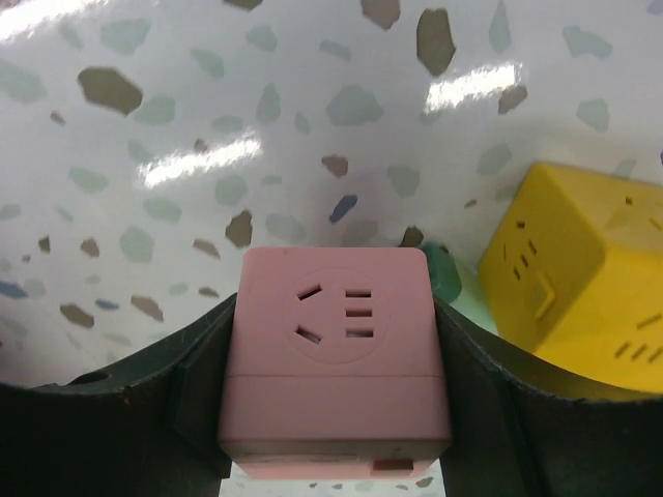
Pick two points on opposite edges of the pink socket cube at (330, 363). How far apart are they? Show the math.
True size ~ 5.7 cm
Opposite edges: (228, 363), (440, 363)
Size in the image = 440 - 228 = 212 px
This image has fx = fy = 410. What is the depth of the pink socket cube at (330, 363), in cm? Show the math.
Depth = focal length * true size / size in the image = 410 * 5.7 / 212 = 11.0 cm
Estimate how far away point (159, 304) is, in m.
0.208
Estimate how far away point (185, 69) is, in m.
0.137
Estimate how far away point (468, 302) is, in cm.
16.8
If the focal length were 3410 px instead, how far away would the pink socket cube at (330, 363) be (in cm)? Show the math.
Depth = focal length * true size / size in the image = 3410 * 5.7 / 212 = 91.7 cm
